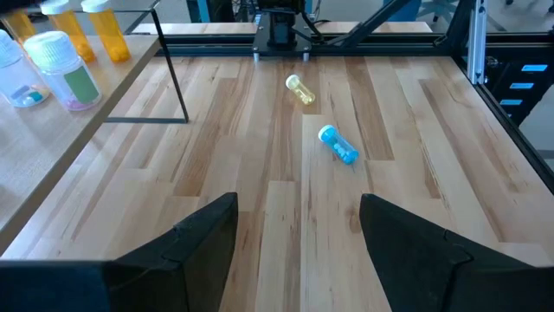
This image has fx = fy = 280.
1. If you measured from the camera, would point column 372, row 267 or point column 418, row 81 be closer?
Point column 372, row 267
2. If I'm looking through this camera, how far away is point column 362, row 245? Give it in centimetres. No need to be exact.
~32 cm
3. If I'm looking through this camera, how far away is point column 368, row 169? Give it in centimetres. No need to be exact.
~39 cm
4. Range to point column 436, row 198? Give it in centimetres. No need to be exact.
~36 cm
